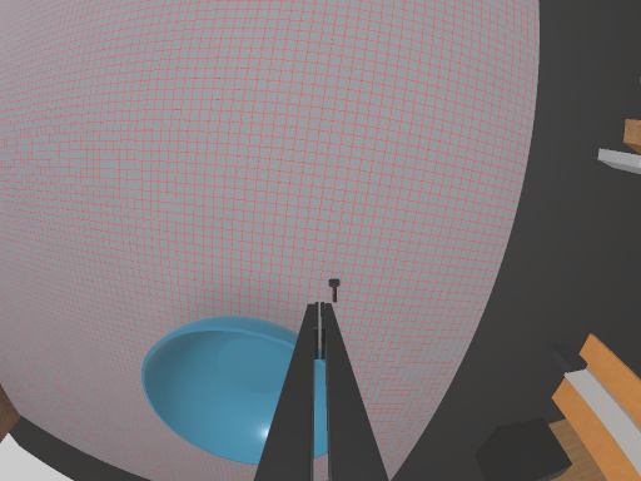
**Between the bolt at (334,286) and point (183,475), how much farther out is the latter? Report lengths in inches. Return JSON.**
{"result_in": 5.5}

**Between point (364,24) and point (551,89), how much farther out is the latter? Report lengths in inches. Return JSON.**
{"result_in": 27.5}

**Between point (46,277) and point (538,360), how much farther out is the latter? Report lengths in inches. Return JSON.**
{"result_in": 43.1}

